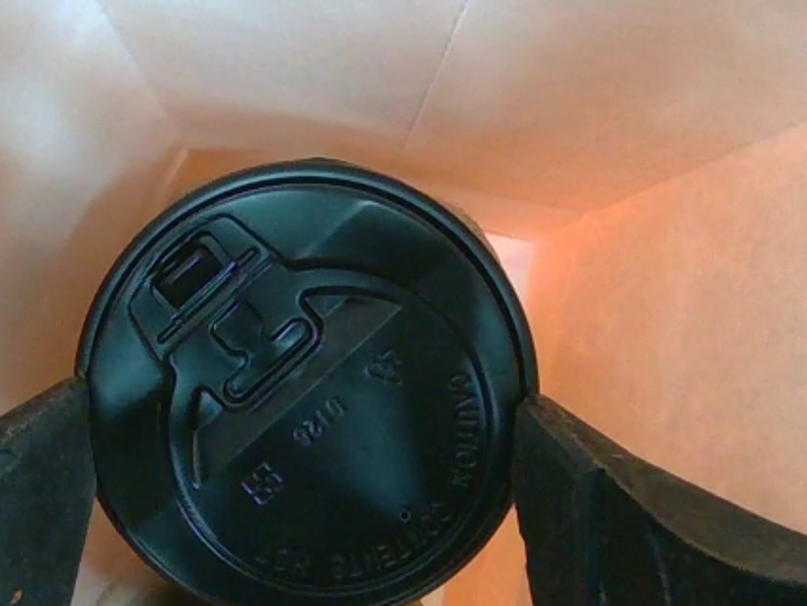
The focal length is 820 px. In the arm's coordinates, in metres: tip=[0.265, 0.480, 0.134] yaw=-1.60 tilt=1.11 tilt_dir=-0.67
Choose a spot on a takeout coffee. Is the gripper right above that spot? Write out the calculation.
Takeout coffee: at (305, 358)
Going straight down, the gripper lands at: (304, 406)
Offset right in the image ≈ -0.003 m
Offset up in the image ≈ 0.009 m
Image right, in the arm's axes = (cos(yaw), sin(yaw)) = (cos(-1.60), sin(-1.60)) = (-0.029, -1.000)
Image up, in the arm's axes = (-sin(yaw), cos(yaw)) = (1.000, -0.029)
Move = offset right * image right + offset up * image up = -0.003 * (-0.029, -1.000) + 0.009 * (1.000, -0.029) = (0.009, 0.003) m
New position = tip + move = (0.265, 0.480) + (0.009, 0.003) = (0.274, 0.483) m
Length of the move = sqrt(0.009^2 + 0.003^2) = 0.009 m
Lined up (within 0.02 m)? 0.009 < 0.02, so yes
